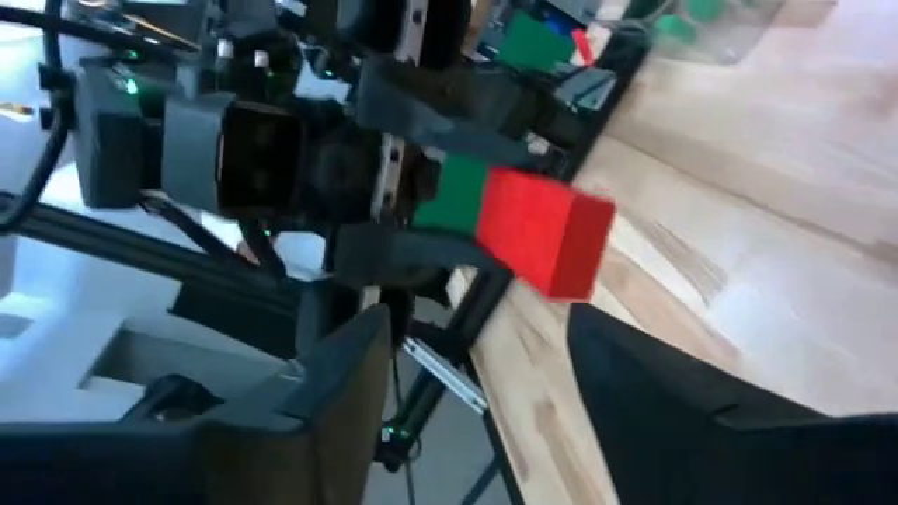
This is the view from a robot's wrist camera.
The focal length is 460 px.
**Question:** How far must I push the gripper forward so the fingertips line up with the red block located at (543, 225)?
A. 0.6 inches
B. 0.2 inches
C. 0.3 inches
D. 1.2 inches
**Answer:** D. 1.2 inches

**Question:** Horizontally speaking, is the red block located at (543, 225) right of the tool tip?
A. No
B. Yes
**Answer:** B. Yes

